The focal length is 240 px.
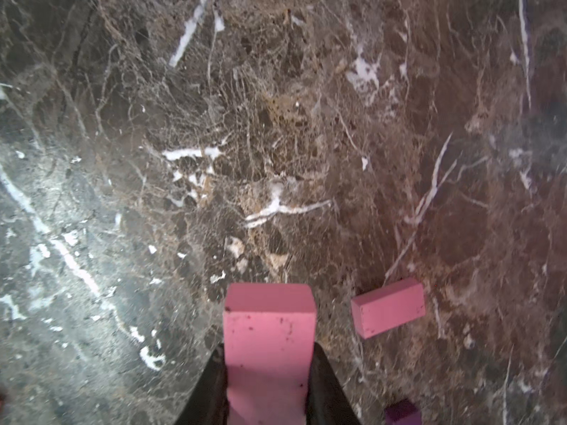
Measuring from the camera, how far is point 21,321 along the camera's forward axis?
0.472ft

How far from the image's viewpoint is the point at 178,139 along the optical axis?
161mm

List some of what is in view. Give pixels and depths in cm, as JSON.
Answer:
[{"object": "pink block", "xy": [269, 324], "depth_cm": 7.3}, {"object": "dark purple block", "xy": [402, 412], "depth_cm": 23.3}]

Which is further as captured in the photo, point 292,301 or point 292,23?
point 292,23

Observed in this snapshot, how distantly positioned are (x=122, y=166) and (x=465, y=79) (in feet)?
0.929

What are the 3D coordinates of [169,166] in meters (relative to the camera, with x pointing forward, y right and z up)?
(0.161, -0.080, 0.029)

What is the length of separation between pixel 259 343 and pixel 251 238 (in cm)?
11.1

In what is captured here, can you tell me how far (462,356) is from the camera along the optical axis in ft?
0.851

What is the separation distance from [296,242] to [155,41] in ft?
0.534

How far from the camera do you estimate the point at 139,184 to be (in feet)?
0.515

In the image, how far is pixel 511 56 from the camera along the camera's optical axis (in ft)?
0.760

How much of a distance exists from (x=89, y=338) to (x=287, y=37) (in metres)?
0.246

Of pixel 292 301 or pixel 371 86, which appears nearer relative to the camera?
pixel 292 301

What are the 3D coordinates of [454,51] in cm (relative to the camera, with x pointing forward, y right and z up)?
(21.5, 14.2, 12.5)

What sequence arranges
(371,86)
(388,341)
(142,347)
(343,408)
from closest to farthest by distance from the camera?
1. (343,408)
2. (142,347)
3. (371,86)
4. (388,341)

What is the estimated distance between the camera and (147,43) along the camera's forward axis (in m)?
0.150

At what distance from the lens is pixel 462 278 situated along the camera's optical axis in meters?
0.247

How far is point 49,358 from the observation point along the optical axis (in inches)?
5.91
